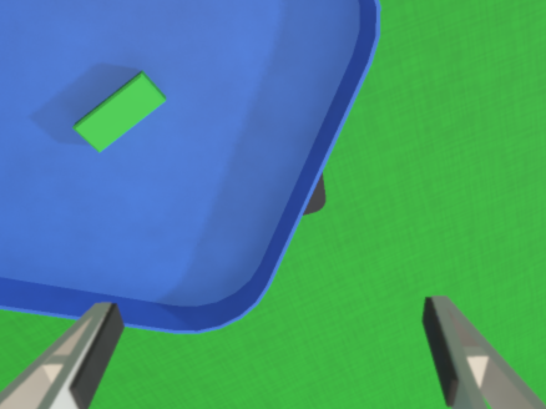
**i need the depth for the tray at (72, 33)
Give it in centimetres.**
27.3 cm

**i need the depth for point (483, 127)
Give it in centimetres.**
36.4 cm

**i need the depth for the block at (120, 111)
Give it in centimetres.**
28.5 cm

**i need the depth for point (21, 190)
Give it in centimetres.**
31.0 cm

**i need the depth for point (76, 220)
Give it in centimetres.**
32.7 cm

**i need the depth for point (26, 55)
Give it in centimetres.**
27.4 cm

